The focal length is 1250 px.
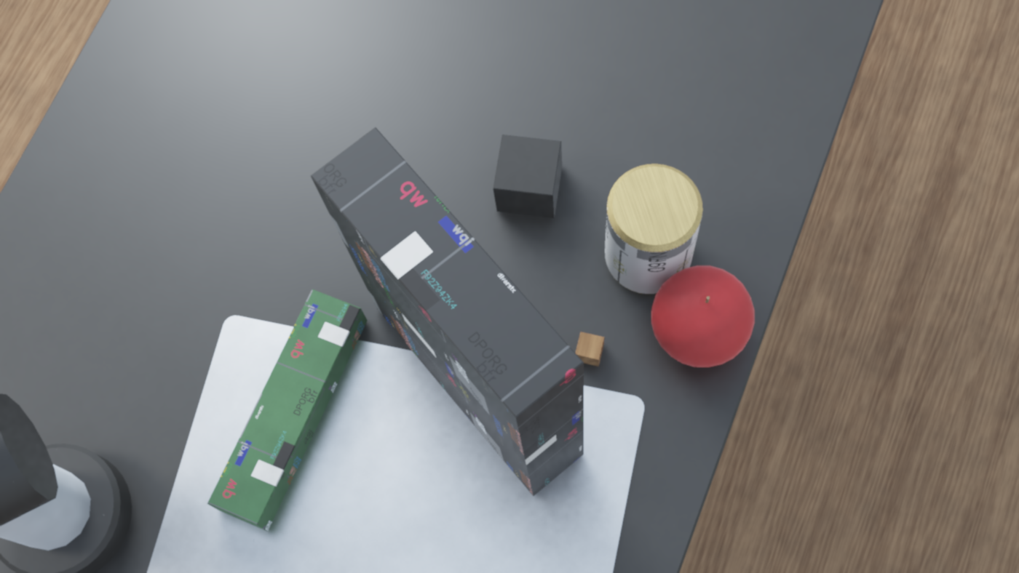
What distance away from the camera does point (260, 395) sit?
3.343 feet

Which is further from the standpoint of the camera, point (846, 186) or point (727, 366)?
point (846, 186)

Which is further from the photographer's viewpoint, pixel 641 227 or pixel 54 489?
pixel 641 227

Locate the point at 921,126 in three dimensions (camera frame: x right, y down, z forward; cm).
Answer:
(63.5, -24.7, 193.7)

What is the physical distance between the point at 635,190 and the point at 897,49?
1169 millimetres

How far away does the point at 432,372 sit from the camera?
1.030 meters

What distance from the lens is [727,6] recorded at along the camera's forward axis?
3.779ft

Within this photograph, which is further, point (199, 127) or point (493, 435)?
point (199, 127)

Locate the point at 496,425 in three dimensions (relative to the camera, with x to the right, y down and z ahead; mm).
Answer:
(-9, 98, 882)

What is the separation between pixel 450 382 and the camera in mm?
954

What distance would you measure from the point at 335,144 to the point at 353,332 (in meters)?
0.189

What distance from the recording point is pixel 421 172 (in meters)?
1.114

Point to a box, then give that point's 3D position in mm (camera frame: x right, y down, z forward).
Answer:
(458, 310), at (-32, 15, 772)

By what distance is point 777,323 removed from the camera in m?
1.847

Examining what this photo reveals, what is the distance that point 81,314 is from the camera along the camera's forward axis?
1.088 metres

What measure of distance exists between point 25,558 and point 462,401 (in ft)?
1.198

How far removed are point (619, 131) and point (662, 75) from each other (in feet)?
0.221

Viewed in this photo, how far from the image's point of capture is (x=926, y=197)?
1.899 metres
